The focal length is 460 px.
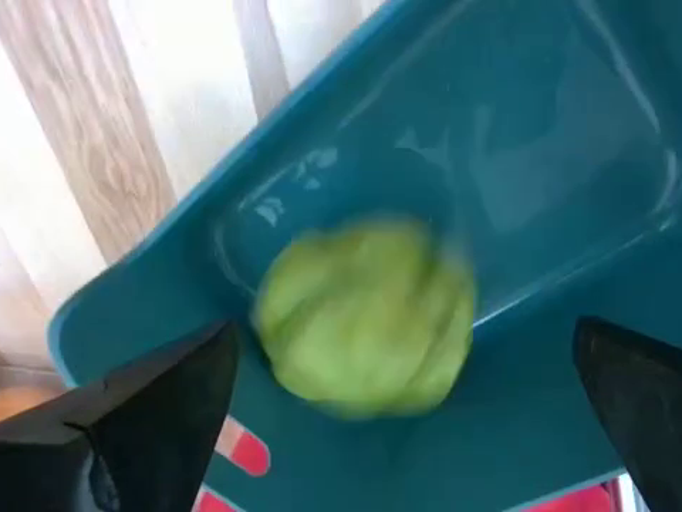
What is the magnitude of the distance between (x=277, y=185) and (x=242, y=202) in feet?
0.057

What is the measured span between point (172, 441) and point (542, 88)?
15.3 cm

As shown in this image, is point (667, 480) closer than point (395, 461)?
Yes

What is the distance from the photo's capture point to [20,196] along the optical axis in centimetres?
21.0

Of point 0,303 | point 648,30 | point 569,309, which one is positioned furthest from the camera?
point 0,303

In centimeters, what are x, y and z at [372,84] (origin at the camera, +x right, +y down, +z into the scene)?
(1.1, -6.0, 16.2)

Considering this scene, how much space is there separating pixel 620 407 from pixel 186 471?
8.4 cm

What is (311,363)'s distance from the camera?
0.141 meters

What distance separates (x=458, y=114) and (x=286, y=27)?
2.65 inches

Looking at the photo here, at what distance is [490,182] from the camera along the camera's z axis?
0.573 ft

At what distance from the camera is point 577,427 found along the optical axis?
0.152 m

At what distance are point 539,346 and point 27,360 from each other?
0.888 ft

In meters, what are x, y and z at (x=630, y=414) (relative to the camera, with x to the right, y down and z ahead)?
(0.055, 0.030, 0.084)

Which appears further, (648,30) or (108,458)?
(648,30)

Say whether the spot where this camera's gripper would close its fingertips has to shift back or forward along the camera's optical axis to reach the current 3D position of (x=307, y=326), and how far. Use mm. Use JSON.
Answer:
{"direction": "forward", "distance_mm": 31}

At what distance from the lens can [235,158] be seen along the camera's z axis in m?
0.130

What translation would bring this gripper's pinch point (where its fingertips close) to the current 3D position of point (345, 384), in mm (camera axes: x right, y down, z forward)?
(-14, 19, 32)

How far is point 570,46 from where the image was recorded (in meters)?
0.147

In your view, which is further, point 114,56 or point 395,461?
point 395,461

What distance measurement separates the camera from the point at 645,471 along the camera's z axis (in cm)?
8.1

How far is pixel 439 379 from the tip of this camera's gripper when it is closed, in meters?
0.046

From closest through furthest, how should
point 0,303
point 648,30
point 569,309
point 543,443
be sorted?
1. point 648,30
2. point 543,443
3. point 569,309
4. point 0,303

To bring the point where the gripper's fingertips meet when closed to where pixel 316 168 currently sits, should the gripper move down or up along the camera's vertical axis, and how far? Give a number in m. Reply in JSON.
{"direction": "up", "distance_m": 0.054}

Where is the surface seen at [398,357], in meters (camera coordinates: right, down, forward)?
(0.017, 0.030, 0.137)

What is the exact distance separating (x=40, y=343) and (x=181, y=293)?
5.02 inches

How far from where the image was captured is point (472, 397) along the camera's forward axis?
194 mm

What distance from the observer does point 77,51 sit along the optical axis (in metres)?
0.175
